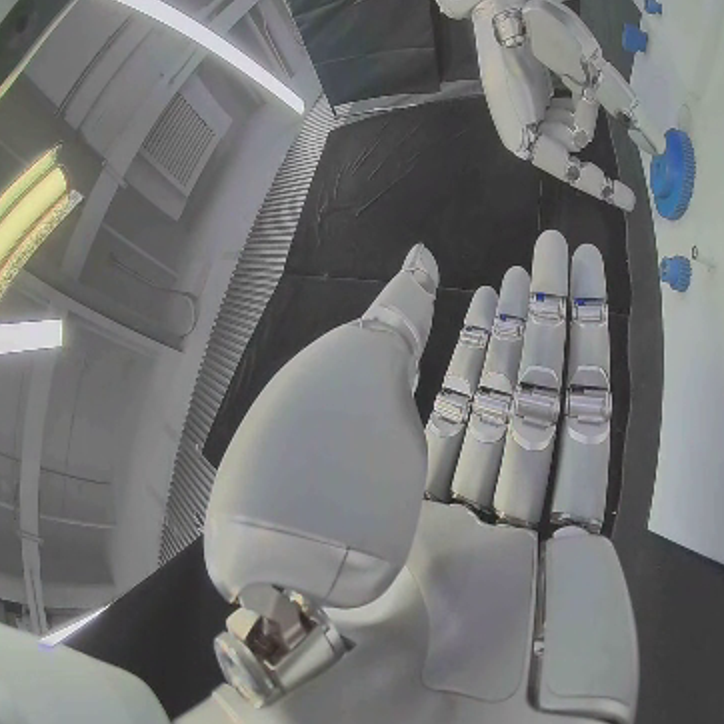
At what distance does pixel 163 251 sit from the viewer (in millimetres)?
1596

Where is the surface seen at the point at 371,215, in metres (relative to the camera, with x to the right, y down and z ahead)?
(0.028, -0.454, 0.989)

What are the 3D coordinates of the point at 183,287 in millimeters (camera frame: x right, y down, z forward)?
(-1217, -383, 1611)

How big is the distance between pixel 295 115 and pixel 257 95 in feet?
1.507

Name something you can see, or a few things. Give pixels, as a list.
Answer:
- gear (671, 173)

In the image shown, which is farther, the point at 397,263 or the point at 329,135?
the point at 329,135

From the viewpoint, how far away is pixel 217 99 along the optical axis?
1.583m

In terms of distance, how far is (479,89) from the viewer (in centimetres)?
86.9

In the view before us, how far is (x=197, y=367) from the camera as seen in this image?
1422 mm

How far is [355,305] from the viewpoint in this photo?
924 mm

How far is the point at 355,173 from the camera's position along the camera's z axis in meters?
1.115

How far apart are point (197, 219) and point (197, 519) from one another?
1551 mm

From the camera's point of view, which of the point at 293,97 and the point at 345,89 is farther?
the point at 293,97

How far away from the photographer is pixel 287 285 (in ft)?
3.852

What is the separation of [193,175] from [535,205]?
2144 mm

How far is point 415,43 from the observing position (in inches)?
33.21

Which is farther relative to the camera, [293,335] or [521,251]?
[293,335]

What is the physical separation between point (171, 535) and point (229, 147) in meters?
2.160
